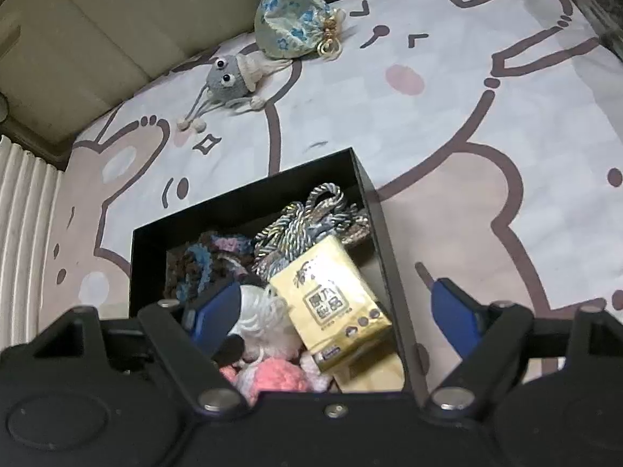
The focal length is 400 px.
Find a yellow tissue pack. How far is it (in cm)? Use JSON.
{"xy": [338, 319], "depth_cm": 22.6}
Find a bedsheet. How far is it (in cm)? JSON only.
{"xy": [526, 171], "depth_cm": 28.3}
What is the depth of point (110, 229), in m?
0.414
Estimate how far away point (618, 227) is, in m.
0.238
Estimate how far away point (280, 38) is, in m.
0.408
